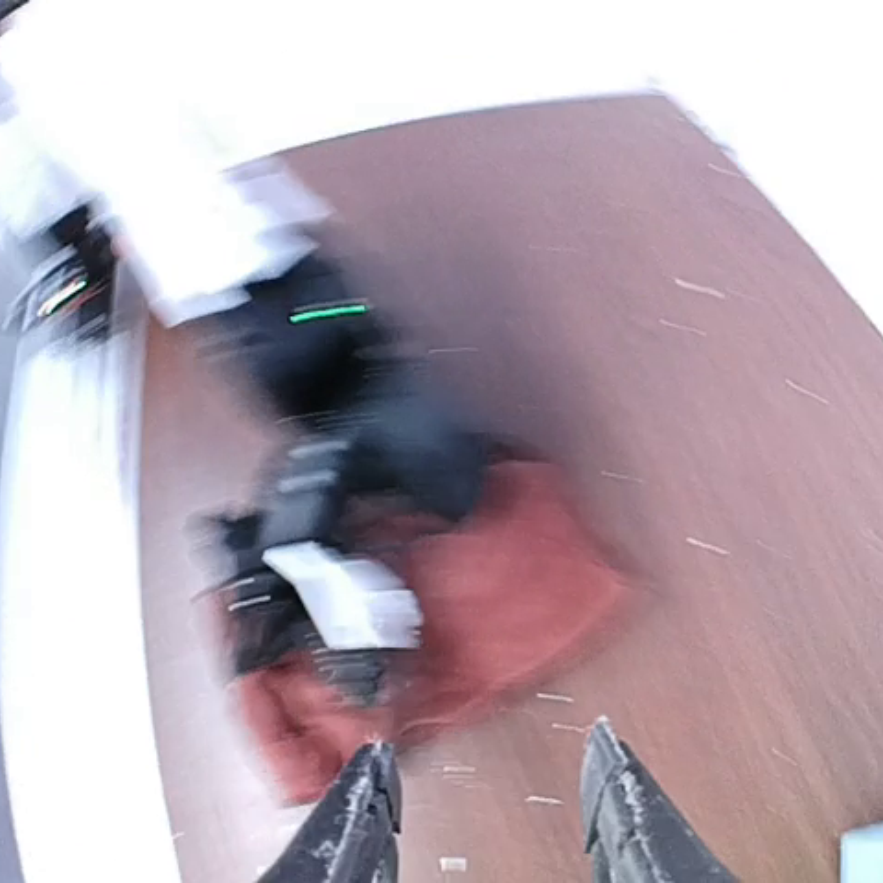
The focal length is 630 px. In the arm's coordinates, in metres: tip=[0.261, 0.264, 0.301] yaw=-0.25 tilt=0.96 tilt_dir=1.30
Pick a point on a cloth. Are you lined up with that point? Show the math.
Cloth: pixel (516, 587)
Where the gripper would land, going straight down: (478, 778)
Gap right in the image ≈ 0.026 m
Gap up in the image ≈ 0.122 m
Image right, in the arm's axes = (cos(yaw), sin(yaw)) = (cos(-0.25), sin(-0.25)) = (0.969, -0.247)
Image up, in the arm's axes = (-sin(yaw), cos(yaw)) = (0.247, 0.969)
Move = gap right · image right + gap up · image up = 0.026 · (0.969, -0.247) + 0.122 · (0.247, 0.969) = (0.055, 0.112) m
Target = tip + move = (0.261, 0.264) + (0.055, 0.112) = (0.316, 0.376) m
Distance to move = √(0.055² + 0.112²) = 0.125 m
Lined up (within 0.02 m)? 0.125 ≥ 0.02, so no
